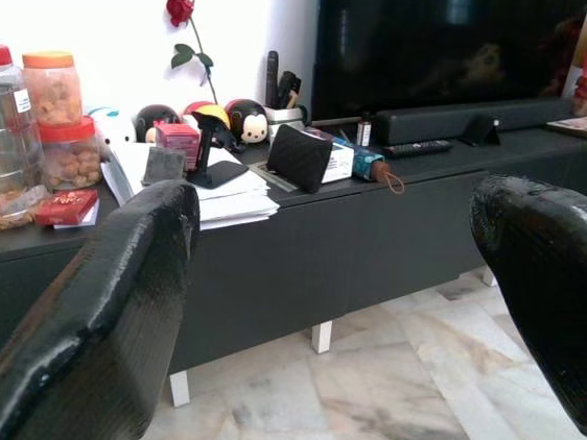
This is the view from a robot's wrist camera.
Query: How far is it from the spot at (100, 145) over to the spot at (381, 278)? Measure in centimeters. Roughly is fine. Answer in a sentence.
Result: The spot at (381, 278) lies at a distance from the spot at (100, 145) of about 67 cm.
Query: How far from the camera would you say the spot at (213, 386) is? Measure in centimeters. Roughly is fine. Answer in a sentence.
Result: In camera coordinates, the spot at (213, 386) has a depth of 106 cm.
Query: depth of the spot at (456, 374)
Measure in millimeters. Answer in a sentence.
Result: The spot at (456, 374) appears at a camera distance of 1128 mm.
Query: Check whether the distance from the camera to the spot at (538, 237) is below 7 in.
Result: yes
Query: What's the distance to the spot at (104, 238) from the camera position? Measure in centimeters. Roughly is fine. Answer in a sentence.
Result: The spot at (104, 238) lies at roughly 7 cm from the camera.
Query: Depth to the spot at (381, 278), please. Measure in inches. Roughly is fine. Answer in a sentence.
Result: The camera sees the spot at (381, 278) at a depth of 38 in.
